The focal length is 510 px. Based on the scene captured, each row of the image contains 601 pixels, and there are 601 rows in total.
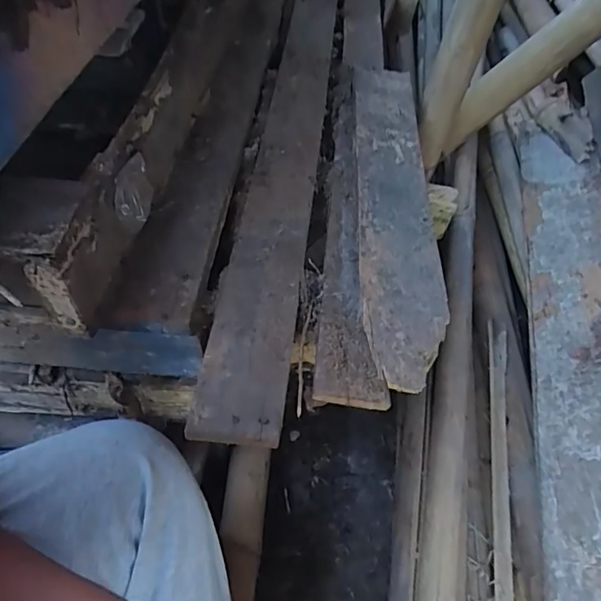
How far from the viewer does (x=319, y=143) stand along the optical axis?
2.205 ft

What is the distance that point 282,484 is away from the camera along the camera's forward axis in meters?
0.862

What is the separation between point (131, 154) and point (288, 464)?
1.996 feet

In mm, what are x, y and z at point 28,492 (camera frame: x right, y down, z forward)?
(-209, 147, 381)

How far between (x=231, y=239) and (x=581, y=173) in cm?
61.0

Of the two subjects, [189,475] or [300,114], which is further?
[300,114]

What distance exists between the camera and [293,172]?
0.621 m

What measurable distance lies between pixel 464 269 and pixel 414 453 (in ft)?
0.904

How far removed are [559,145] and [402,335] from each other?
62.8 centimetres

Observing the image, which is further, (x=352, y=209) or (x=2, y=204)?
(x=352, y=209)

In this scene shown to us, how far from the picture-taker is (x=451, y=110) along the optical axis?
817 mm

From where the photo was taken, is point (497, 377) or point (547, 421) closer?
point (547, 421)

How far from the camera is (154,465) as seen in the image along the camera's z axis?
1.388 ft

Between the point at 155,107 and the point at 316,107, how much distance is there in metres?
0.256

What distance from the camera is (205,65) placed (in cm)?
64.6

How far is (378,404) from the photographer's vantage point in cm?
45.1

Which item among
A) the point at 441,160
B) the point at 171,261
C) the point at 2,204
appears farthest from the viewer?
the point at 441,160

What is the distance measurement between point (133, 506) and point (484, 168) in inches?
35.20

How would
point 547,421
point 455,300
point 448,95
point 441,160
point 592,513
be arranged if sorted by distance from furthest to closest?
point 441,160
point 448,95
point 455,300
point 547,421
point 592,513

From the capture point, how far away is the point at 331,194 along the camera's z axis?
2.092ft

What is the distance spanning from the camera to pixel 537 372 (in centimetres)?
68.4

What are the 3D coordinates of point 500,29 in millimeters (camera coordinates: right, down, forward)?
(486, -660, 1251)

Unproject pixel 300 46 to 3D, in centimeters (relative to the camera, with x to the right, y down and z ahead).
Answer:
(0.0, -42.5, 84.6)
